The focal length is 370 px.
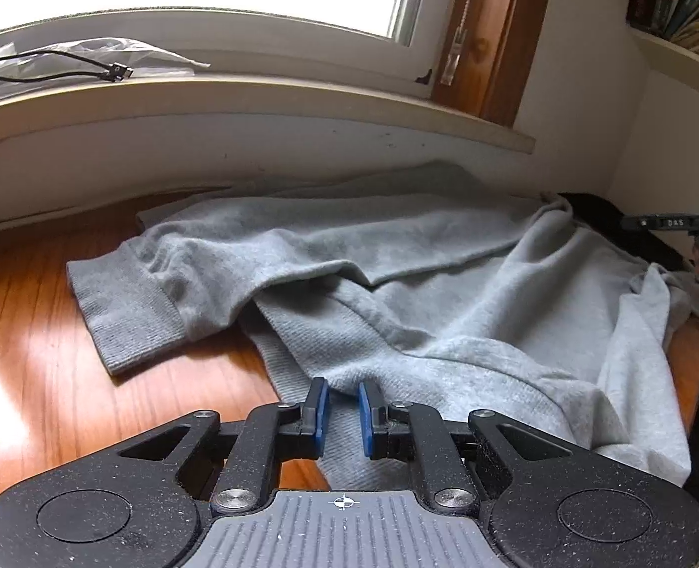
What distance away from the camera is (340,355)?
6.76 inches

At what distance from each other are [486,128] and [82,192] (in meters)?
0.47

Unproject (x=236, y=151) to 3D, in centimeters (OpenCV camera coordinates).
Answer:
(-11.1, -13.1, 33.7)

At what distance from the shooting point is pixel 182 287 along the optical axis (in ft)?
0.64

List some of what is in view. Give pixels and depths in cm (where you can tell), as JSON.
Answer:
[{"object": "wooden table", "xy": [13, 356]}, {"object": "window sill", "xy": [236, 103]}, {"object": "grey sweater", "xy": [386, 256], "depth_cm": 27.7}, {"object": "ribbed cuff", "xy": [122, 306], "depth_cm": 18.3}, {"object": "black cable", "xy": [53, 65]}]

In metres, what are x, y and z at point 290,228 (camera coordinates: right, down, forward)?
(-0.045, -0.043, 0.282)

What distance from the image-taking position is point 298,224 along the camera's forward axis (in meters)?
0.29

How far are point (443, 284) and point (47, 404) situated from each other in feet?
0.87

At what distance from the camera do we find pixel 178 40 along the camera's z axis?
1.018 ft

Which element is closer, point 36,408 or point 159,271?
point 36,408

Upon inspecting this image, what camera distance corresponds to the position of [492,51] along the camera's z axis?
1.353 feet

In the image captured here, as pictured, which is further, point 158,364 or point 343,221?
point 343,221

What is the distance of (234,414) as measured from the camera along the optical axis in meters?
0.15

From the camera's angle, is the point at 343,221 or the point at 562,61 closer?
the point at 343,221

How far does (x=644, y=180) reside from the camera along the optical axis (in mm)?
732

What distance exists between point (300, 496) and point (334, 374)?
9.9 centimetres

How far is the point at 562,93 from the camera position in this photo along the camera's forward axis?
508 mm

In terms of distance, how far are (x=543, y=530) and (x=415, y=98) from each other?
523 mm
